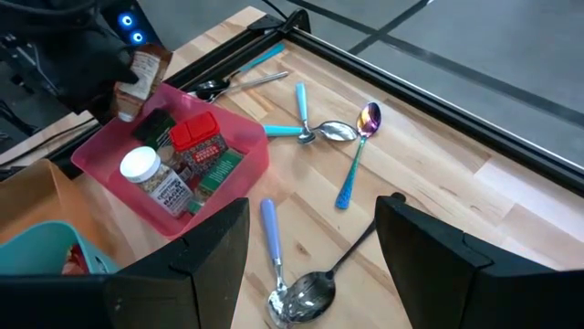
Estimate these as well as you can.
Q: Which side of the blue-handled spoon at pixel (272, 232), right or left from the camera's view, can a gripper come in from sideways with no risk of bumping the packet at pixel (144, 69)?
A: right
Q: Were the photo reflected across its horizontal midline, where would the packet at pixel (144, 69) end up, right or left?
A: left
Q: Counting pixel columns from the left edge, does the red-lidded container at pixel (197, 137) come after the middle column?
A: no
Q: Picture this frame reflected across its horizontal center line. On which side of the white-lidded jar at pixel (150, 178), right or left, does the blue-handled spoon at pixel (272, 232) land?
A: right
